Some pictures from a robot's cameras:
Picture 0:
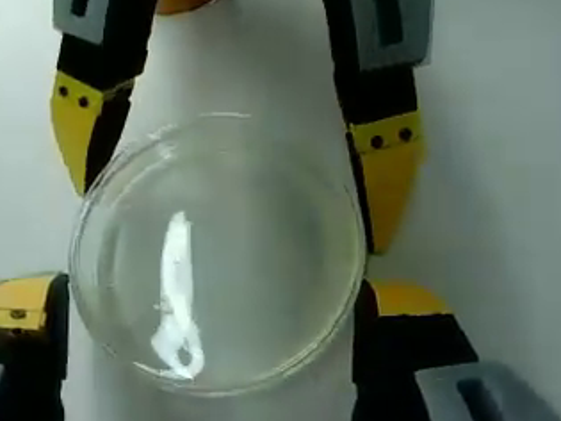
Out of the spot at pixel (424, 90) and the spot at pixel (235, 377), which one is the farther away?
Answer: The spot at pixel (424, 90)
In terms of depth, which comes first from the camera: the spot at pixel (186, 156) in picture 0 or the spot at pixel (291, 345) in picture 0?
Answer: The spot at pixel (291, 345) in picture 0
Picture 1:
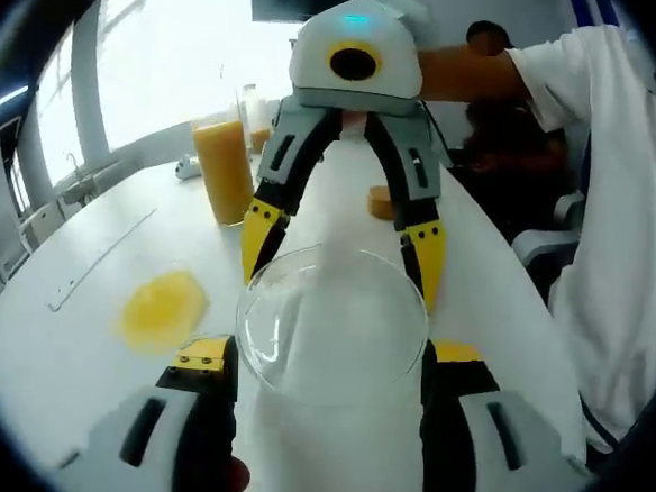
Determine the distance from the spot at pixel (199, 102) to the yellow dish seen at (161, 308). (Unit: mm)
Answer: ~237 mm
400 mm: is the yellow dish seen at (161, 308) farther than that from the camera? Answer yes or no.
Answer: No
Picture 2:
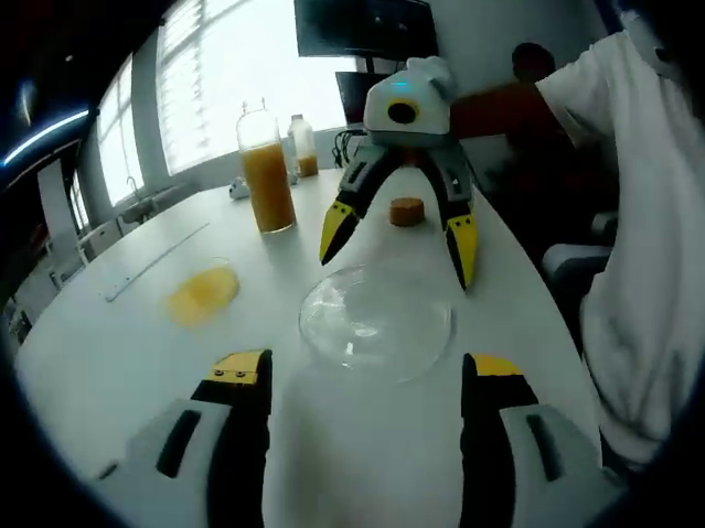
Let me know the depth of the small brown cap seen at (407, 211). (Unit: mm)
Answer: ~292 mm
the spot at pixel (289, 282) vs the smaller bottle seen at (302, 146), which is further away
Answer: The smaller bottle seen at (302, 146)
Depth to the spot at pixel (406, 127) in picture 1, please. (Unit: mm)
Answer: ~138 mm
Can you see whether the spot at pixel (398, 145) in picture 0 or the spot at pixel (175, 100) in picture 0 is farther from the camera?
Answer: The spot at pixel (175, 100) in picture 0
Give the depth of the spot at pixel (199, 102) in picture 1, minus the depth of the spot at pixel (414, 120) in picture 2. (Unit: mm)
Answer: 44 mm
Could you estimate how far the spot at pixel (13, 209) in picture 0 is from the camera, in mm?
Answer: ~147 mm
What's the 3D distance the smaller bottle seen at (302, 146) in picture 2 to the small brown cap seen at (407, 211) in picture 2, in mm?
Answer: ~533 mm
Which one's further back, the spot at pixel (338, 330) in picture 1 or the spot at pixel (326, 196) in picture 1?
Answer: The spot at pixel (326, 196) in picture 1
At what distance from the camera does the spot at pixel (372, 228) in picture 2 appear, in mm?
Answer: ~319 mm
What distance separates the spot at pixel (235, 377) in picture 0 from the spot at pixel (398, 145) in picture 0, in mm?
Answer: ~93 mm
